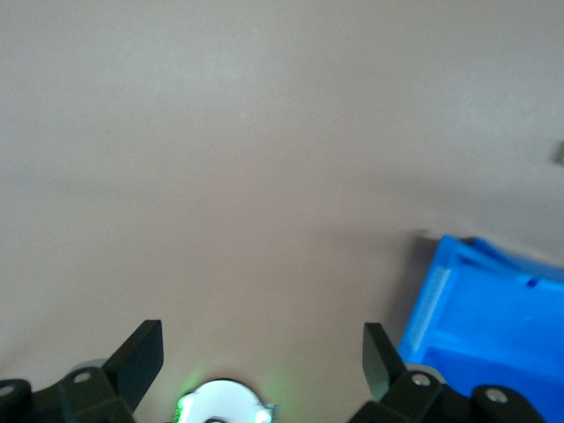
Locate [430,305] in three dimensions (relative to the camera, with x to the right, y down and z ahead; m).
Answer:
(0.232, 0.143, 0.541)

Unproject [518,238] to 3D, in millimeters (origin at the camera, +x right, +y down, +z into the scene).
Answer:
(391, 39, 566)

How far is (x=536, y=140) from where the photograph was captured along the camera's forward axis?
1.722 feet

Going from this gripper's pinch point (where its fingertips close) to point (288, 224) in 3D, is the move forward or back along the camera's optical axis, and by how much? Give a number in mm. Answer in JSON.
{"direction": "forward", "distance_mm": 432}

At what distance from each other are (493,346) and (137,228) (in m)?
0.69

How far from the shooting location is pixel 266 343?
2.183 ft

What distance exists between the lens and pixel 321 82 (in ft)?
1.74

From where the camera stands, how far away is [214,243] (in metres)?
0.62

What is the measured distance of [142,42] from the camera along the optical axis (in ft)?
1.77

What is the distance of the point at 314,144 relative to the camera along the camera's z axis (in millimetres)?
556

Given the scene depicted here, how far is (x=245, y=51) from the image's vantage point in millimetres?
529

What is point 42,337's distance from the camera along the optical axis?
2.336ft

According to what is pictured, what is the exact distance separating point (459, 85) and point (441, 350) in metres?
0.46

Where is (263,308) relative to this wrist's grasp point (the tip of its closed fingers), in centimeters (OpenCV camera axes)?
(-3.1, 11.5, 48.1)

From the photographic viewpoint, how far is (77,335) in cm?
70.3

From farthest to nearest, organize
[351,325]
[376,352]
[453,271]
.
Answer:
[351,325] > [453,271] > [376,352]

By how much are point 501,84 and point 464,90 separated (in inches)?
2.10

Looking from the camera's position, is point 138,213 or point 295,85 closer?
point 295,85

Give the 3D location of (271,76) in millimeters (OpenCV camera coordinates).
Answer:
(-20, -218, 535)

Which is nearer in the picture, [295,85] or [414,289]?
[295,85]

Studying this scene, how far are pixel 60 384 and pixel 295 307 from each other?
21.91 inches

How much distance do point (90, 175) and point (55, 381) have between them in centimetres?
48.0

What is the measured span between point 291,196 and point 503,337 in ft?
1.51

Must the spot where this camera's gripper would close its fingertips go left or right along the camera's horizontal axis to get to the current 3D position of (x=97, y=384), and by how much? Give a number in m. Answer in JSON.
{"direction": "left", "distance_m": 0.046}

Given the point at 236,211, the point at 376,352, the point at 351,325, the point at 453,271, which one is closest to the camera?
the point at 376,352

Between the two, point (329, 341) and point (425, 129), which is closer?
point (425, 129)

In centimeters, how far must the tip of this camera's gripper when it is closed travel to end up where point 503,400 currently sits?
10.1
